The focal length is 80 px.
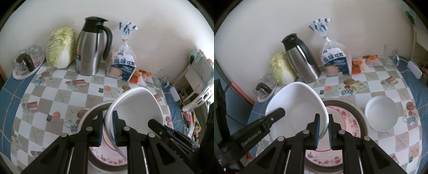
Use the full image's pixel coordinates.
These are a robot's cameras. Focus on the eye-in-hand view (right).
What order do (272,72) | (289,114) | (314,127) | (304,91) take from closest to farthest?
(314,127)
(304,91)
(289,114)
(272,72)

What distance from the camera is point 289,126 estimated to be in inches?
6.17

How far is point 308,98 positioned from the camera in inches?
5.57

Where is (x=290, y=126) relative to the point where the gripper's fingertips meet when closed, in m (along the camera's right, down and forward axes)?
(-0.070, 0.033, 0.028)

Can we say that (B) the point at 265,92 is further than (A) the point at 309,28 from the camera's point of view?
Yes

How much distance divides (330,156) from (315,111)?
0.151m

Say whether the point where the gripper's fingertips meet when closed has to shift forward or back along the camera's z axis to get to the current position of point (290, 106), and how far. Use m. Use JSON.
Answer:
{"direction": "forward", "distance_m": 0.033}

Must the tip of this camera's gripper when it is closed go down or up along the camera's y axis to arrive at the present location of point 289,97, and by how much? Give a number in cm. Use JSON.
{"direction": "up", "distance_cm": 3.1}

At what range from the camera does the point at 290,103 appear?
0.159 m

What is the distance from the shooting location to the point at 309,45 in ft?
1.381

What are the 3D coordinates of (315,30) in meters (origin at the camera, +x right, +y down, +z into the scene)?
(-0.032, -0.291, 0.286)

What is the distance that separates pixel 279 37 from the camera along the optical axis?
0.375 metres

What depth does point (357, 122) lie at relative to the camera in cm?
19.5

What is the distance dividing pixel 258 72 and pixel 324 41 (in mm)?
699

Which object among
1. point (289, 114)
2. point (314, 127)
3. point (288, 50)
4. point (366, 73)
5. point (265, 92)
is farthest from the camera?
point (265, 92)

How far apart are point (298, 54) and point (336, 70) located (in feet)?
0.636

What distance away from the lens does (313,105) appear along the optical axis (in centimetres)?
14.0

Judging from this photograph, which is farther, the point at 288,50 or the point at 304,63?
the point at 304,63

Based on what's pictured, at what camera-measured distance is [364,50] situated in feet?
1.290

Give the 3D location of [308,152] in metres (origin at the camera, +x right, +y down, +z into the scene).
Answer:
(-0.041, 0.170, 0.196)

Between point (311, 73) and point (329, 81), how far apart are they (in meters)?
0.103

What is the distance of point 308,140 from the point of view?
7.0 cm

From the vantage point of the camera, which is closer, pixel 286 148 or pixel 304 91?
pixel 286 148

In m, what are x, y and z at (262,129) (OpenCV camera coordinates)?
(-0.074, 0.043, 0.075)

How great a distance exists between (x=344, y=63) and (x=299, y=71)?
0.724ft

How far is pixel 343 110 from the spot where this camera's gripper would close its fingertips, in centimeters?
12.0

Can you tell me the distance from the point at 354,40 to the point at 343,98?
334 millimetres
